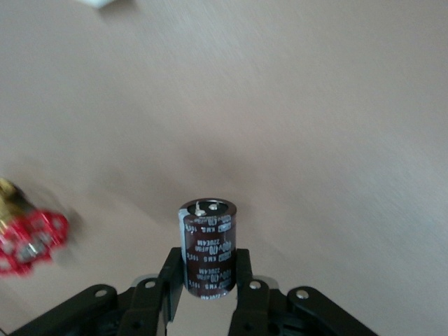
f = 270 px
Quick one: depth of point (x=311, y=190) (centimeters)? approximately 18.0 cm
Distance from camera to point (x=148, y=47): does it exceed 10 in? no
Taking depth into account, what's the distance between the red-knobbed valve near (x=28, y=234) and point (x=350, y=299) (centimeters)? approximately 22.5 cm
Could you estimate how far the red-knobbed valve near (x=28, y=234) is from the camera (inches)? approximately 6.8 in
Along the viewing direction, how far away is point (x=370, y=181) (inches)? approximately 6.8 in
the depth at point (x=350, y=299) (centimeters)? approximately 19.6 cm
